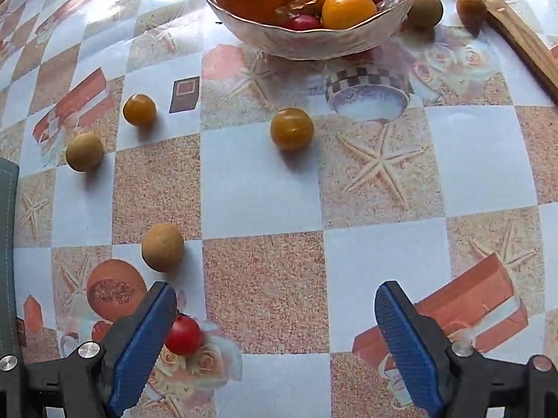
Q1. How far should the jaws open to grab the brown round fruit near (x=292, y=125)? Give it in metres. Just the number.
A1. 0.022

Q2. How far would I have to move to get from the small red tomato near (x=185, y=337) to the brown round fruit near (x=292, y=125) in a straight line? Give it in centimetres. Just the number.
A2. 12.0

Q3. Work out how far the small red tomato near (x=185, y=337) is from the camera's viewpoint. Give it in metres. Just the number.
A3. 0.144

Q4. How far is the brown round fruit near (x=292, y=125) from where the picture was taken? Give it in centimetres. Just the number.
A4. 14.9

